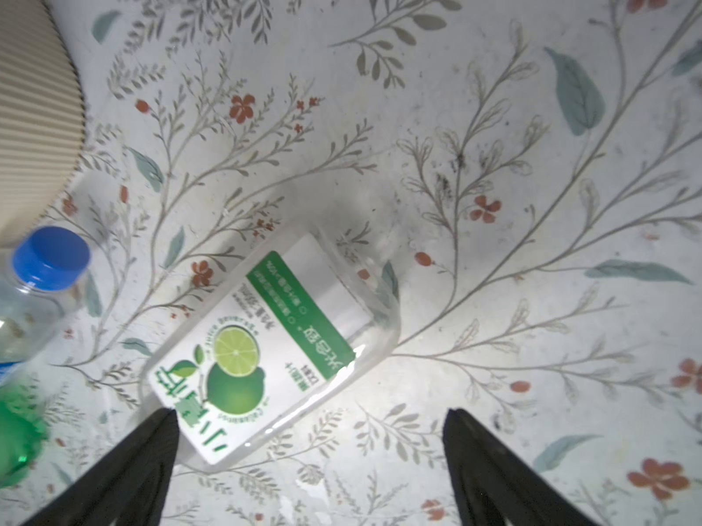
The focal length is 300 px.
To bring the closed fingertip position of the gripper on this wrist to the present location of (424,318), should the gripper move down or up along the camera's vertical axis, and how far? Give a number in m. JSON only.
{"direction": "up", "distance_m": 0.023}

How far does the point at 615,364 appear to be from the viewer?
145mm

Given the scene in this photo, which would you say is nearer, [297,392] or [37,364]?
[297,392]

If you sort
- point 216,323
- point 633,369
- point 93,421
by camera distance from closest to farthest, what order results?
point 216,323, point 633,369, point 93,421

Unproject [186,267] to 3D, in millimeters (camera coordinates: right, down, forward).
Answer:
(-100, 3, 166)

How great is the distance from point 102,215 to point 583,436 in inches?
11.16

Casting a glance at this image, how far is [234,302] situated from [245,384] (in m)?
0.04

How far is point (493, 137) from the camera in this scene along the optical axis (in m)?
0.14

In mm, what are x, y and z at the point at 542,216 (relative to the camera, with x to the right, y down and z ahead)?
(80, -19, 138)

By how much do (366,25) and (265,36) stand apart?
49mm

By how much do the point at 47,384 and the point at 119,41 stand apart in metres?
0.24

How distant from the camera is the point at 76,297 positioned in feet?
0.59

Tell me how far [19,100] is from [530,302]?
0.865ft

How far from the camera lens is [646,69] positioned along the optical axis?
125mm

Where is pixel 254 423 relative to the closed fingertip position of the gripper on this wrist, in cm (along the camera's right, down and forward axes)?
(-3.0, 2.0, 3.6)

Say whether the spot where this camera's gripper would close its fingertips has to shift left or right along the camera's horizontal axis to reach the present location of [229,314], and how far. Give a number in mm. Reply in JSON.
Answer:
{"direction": "left", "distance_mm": 39}

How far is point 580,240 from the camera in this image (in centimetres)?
13.8

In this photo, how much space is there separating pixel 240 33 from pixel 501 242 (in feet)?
0.52

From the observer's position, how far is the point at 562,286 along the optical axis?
0.467 feet

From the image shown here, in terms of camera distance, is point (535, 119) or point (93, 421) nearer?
point (535, 119)

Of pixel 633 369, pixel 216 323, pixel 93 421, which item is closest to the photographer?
pixel 216 323

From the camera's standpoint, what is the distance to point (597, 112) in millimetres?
130

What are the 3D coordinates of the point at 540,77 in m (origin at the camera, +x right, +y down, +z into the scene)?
(0.075, -0.071, 0.130)

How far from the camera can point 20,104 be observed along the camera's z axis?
0.13m

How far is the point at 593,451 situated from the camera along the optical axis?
15.3 centimetres

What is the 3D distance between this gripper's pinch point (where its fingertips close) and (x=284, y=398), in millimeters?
37
